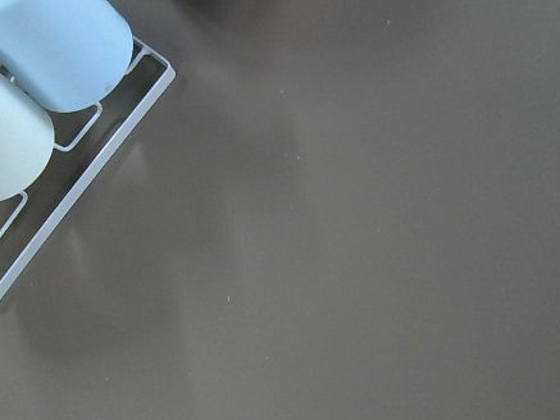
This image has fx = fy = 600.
Prompt: Which one's further back, the spot at pixel (522, 359) or the spot at pixel (132, 164)?
Response: Comparing how far the spot at pixel (522, 359) and the spot at pixel (132, 164) are from the camera, the farther is the spot at pixel (132, 164).

Prompt: What's the depth of the spot at pixel (429, 87) in this frame?
Response: The distance from the camera to the spot at pixel (429, 87) is 41.7 cm.

Prompt: Say the depth of the spot at pixel (386, 150).
Response: From where the picture was taken, the spot at pixel (386, 150) is about 41.2 cm away.

Prompt: How far does the camera sit from the spot at pixel (85, 211)?
Response: From the look of it, the spot at pixel (85, 211) is 43.1 cm from the camera.

Prompt: camera to the spot at pixel (192, 65) distance pls
Response: The distance from the camera to the spot at pixel (192, 65) is 44.5 cm.

Prompt: Estimate the distance between the camera and the spot at pixel (68, 178).
Response: The distance between the lens and the spot at pixel (68, 178) is 43.5 cm.

Prompt: Length of the straight line joining the spot at pixel (132, 164) and the spot at pixel (386, 150)?
Response: The distance separating the spot at pixel (132, 164) and the spot at pixel (386, 150) is roughly 18.2 cm.

